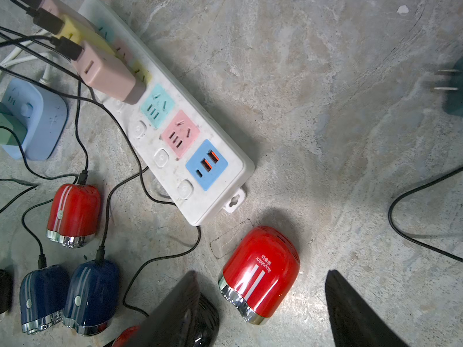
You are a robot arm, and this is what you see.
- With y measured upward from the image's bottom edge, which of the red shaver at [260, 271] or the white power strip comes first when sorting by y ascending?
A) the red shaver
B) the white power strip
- A)
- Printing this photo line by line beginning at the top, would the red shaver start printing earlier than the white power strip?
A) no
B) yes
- A)
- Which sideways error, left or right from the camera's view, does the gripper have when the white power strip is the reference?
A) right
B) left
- A)
